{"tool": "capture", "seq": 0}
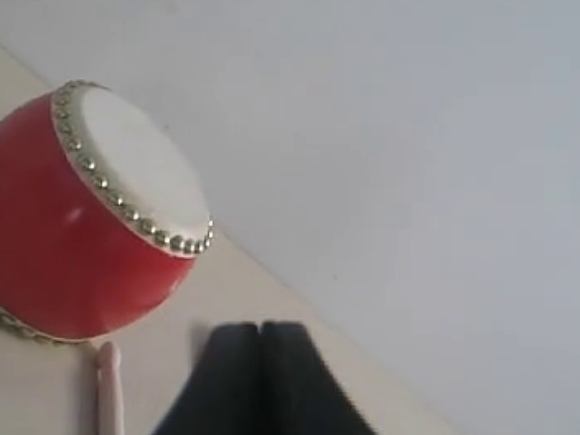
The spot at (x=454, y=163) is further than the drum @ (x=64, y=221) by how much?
around 0.379 metres
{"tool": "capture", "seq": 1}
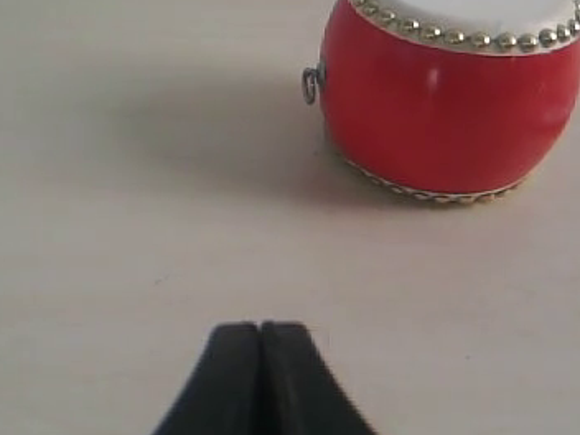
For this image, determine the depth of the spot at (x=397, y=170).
around 0.427 metres
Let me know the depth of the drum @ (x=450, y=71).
around 0.384 metres
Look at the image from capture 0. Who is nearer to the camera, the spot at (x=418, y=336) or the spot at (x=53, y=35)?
the spot at (x=53, y=35)
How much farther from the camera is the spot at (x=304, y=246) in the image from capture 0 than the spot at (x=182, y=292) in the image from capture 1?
0.439 metres
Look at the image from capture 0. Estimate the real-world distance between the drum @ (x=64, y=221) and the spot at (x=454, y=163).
around 0.467 metres
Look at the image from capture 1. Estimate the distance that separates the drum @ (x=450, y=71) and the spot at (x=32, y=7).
around 0.344 metres
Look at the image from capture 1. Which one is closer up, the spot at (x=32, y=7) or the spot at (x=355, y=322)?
the spot at (x=355, y=322)
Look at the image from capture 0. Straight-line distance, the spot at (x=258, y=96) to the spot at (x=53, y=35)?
around 0.180 metres
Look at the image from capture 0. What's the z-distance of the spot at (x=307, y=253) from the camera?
around 0.816 metres
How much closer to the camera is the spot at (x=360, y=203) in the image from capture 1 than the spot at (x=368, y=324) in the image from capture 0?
0.447 metres
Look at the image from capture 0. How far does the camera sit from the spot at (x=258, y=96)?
around 0.706 metres
